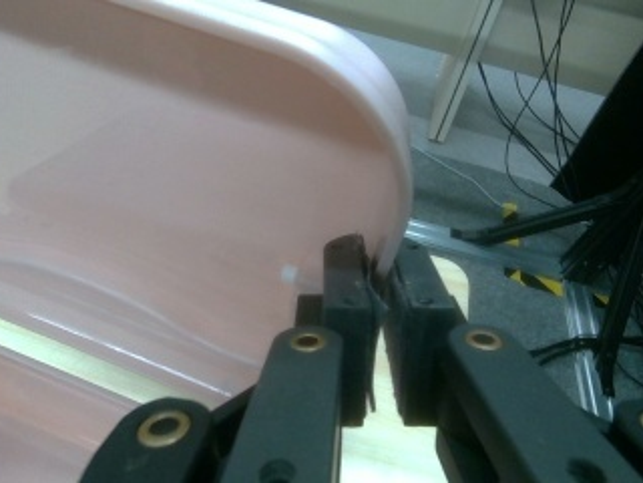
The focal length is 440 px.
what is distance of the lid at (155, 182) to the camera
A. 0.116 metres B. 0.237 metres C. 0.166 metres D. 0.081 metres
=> C
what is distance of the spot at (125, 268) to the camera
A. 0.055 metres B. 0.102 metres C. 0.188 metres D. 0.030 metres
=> C
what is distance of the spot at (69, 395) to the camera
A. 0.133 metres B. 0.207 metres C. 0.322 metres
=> B
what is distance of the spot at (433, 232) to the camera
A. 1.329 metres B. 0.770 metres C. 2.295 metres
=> A
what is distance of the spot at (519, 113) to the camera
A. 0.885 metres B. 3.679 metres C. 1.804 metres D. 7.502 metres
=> C
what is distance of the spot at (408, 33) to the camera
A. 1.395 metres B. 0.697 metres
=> A
